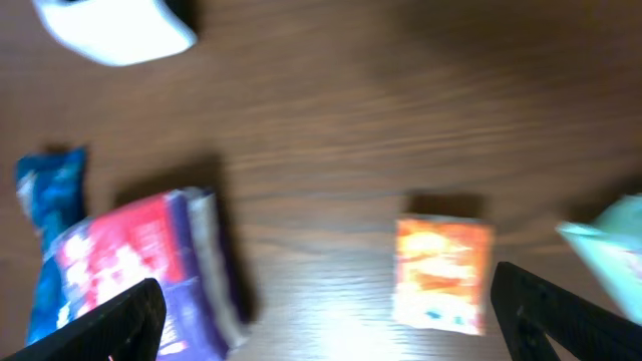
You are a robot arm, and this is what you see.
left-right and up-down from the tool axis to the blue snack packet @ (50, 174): Left: 24.2cm / down: 4.6cm.
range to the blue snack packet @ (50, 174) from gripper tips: 31.3cm.
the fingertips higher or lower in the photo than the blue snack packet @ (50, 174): Lower.
